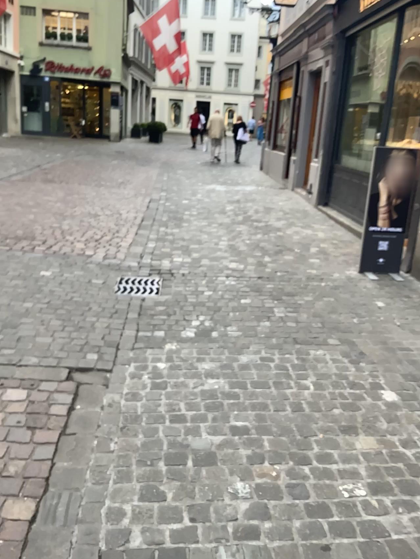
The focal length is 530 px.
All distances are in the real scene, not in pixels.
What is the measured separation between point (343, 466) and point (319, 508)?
0.30 meters

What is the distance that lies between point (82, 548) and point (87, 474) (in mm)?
369

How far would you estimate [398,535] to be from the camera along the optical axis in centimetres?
191

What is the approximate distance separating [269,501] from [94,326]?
6.15ft

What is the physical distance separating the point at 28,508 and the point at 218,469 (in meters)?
0.74

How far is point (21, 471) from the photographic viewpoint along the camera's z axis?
2113mm

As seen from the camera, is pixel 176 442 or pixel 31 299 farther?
pixel 31 299

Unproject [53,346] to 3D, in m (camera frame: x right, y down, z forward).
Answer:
(-0.94, 0.40, 3.20)

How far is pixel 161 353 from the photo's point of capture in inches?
127

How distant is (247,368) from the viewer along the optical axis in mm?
3088

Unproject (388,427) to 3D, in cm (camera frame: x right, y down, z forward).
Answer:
(86, 72, 257)

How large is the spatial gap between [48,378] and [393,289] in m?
3.03

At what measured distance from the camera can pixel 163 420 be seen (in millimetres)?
2531

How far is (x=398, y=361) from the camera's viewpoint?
10.8ft

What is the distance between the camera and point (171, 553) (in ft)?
5.86

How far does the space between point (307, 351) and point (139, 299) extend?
1.41m

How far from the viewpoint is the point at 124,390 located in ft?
9.11

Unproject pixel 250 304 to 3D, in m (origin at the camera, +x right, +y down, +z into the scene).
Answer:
(0.31, 0.19, 4.10)

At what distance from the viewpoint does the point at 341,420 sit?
2610 mm
